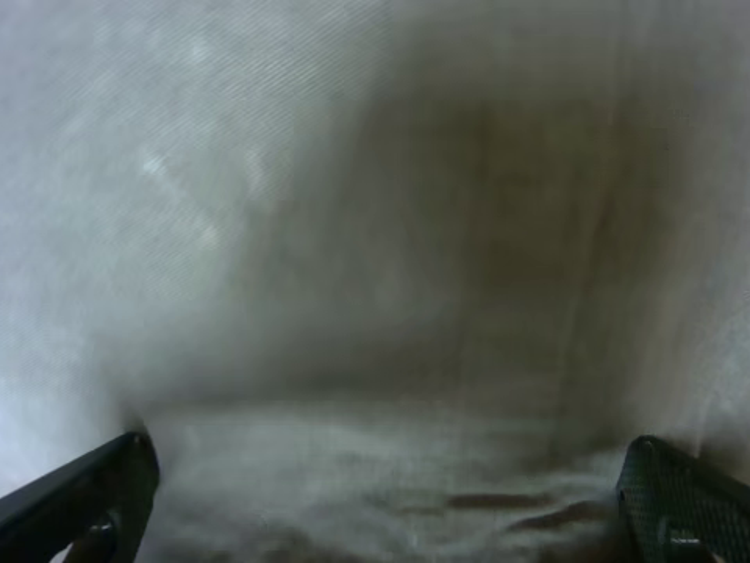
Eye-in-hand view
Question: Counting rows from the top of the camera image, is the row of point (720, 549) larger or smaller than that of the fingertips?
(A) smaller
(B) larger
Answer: B

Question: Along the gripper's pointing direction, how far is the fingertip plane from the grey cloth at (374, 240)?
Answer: 0.5 inches

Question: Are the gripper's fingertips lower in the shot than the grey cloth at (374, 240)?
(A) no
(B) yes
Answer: B

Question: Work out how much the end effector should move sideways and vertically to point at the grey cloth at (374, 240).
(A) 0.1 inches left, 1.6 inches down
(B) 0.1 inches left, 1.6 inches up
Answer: B

